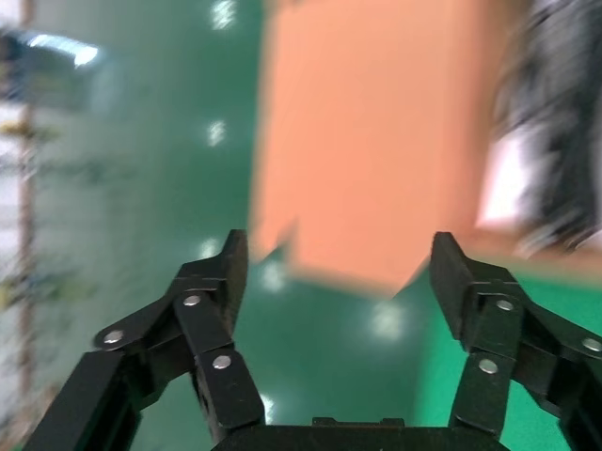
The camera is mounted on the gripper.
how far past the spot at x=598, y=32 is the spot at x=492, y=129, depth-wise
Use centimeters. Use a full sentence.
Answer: How much farther the spot at x=492, y=129 is than the spot at x=598, y=32 from the camera: 6.0 centimeters.
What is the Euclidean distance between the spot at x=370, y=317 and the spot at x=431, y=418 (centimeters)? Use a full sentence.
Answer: The real-world distance between the spot at x=370, y=317 and the spot at x=431, y=418 is approximately 11.9 centimeters.
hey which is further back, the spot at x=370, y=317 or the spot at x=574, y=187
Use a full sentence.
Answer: Between the spot at x=370, y=317 and the spot at x=574, y=187, the object deeper in the scene is the spot at x=370, y=317.
